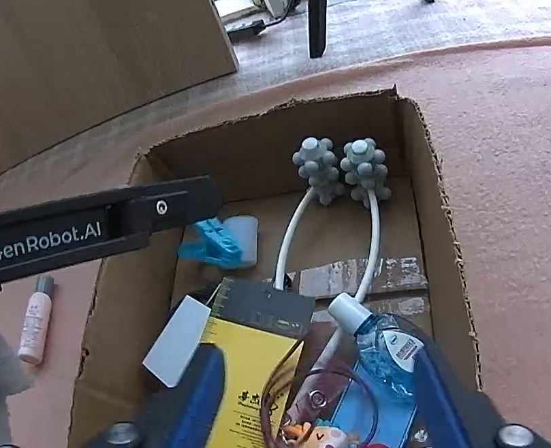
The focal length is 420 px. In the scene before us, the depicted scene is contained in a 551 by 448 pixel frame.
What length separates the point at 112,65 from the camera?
15.26 inches

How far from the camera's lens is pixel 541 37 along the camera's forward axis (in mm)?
288

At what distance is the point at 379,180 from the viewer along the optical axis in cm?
22.3

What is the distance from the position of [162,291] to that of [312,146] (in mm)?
124

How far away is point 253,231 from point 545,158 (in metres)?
0.192

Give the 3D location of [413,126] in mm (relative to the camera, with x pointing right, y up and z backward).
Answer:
(71, 51, -205)

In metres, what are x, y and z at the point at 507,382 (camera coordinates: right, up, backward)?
(0.109, -0.075, -0.168)

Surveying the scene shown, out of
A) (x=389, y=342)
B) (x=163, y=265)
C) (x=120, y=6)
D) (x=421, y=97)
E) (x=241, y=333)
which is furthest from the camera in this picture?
(x=120, y=6)

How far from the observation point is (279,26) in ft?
1.401

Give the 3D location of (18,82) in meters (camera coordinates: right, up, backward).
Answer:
(-0.294, 0.162, -0.392)

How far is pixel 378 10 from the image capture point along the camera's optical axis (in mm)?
389

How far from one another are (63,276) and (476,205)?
1.019 feet

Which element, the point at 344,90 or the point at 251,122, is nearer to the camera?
the point at 251,122

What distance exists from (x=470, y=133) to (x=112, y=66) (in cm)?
34.3

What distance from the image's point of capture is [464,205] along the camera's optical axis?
23.0cm

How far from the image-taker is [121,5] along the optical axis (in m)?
0.344

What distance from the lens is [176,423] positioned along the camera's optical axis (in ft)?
0.272

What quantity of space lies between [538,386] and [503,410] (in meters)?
0.021

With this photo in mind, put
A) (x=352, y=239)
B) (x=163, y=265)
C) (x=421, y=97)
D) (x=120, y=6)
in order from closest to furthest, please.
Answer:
(x=352, y=239)
(x=163, y=265)
(x=421, y=97)
(x=120, y=6)

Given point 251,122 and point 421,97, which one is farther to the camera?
point 421,97

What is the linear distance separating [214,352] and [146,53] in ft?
1.166

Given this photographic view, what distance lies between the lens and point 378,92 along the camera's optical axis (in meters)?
0.211

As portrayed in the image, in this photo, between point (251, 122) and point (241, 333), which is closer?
point (241, 333)
